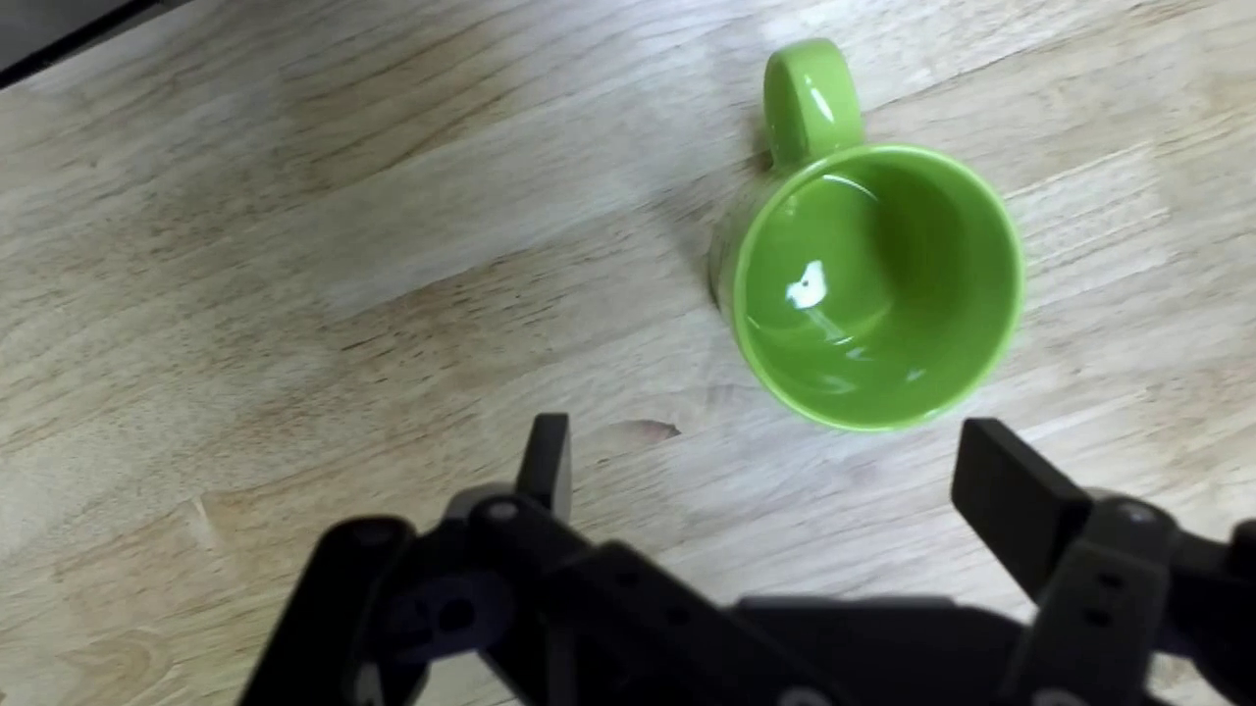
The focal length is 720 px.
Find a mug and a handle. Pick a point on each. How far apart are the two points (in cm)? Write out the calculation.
Mug: at (865, 261), depth ~ 29.4 cm
Handle: at (809, 86), depth ~ 21.6 cm
Difference in the image plane ~ 6.0 cm
Depth difference = 29.4 - 21.6 = 7.8 cm
Total distance = sqrt(difference in the image plane**2 + depth difference**2) = sqrt(6.0**2 + 7.8**2) = 9.8 cm
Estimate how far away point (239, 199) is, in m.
0.307
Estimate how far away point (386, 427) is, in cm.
32.9
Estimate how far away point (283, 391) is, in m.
0.326
